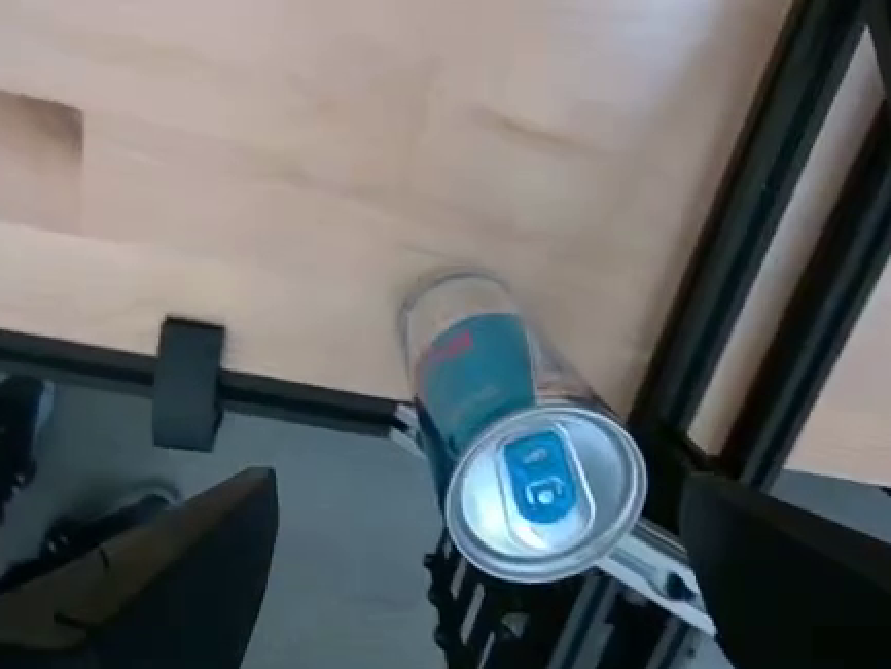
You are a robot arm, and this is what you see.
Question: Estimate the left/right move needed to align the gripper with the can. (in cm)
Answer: 1.8 cm right

